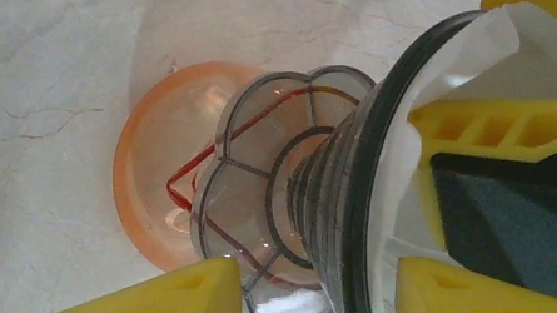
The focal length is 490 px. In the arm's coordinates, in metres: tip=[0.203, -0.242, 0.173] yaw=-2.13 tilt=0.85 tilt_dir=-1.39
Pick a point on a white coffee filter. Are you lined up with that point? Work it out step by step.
White coffee filter: at (518, 60)
Spot straight below the gripper: (318, 283)
Gap right in the image ≈ 0.056 m
Gap up in the image ≈ 0.046 m
Image right, in the arm's axes = (cos(yaw), sin(yaw)) = (cos(-2.13), sin(-2.13)) = (-0.531, -0.848)
Image up, in the arm's axes = (-sin(yaw), cos(yaw)) = (0.848, -0.531)
Move = gap right × image right + gap up × image up = 0.056 × (-0.531, -0.848) + 0.046 × (0.848, -0.531) = (0.009, -0.072) m
Goal = tip + move = (0.203, -0.242) + (0.009, -0.072) = (0.212, -0.314) m
Length of the move = √(0.009² + (-0.072)²) = 0.073 m
Lined up (within 0.02 m)? 0.073 ≥ 0.02, so no
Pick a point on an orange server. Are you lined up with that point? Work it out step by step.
Orange server: at (153, 172)
Spot straight below the gripper: (318, 283)
Gap right in the image ≈ 0.028 m (measured parallel to the ground, though from here the point appears left of the landing spot)
Gap up in the image ≈ 0.012 m
Image right, in the arm's axes = (cos(yaw), sin(yaw)) = (cos(-2.13), sin(-2.13)) = (-0.531, -0.848)
Image up, in the arm's axes = (-sin(yaw), cos(yaw)) = (0.848, -0.531)
Move = gap right × image right + gap up × image up = 0.028 × (-0.531, -0.848) + 0.012 × (0.848, -0.531) = (-0.005, -0.030) m
Goal = tip + move = (0.203, -0.242) + (-0.005, -0.030) = (0.198, -0.272) m
Length of the move = √((-0.005)² + (-0.030)²) = 0.030 m
Lined up (within 0.02 m)? 0.030 ≥ 0.02, so no
